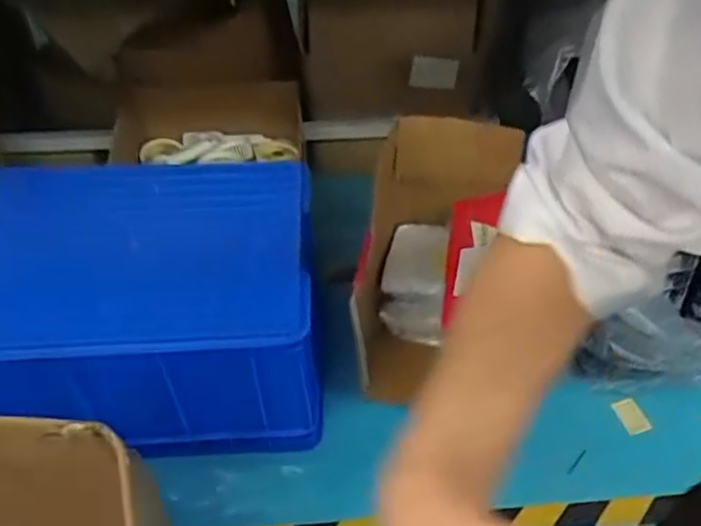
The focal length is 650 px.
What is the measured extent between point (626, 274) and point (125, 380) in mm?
737

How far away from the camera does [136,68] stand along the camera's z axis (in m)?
1.198

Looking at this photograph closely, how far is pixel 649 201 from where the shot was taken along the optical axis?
0.954ft

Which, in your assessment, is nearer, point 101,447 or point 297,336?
point 101,447

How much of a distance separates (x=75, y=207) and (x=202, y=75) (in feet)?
1.302

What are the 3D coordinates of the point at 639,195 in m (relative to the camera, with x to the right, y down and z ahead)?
(0.134, -0.031, 0.291)

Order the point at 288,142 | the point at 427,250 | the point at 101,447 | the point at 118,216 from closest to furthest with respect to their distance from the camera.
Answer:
the point at 101,447 < the point at 118,216 < the point at 427,250 < the point at 288,142

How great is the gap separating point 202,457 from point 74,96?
2.261 feet

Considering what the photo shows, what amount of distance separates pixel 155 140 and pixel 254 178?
375 mm

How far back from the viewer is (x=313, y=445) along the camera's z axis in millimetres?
1052

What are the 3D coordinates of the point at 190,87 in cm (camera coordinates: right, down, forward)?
(-30.6, -33.5, 128.3)

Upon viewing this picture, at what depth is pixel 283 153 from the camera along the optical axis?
1330 millimetres

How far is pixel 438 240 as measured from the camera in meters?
1.144

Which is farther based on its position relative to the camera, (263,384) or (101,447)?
(263,384)

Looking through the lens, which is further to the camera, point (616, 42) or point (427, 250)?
point (427, 250)

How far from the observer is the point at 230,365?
886 mm

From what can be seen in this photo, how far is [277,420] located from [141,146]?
2.205 ft

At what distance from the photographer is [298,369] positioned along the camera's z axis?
0.923m

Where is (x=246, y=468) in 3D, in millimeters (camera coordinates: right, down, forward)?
(-172, 342, 1081)

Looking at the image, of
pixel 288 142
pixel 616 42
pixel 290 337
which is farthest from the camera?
pixel 288 142

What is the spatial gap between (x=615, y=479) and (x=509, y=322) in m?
0.918

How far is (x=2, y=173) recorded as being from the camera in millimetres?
993

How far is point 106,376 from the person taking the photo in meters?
0.889
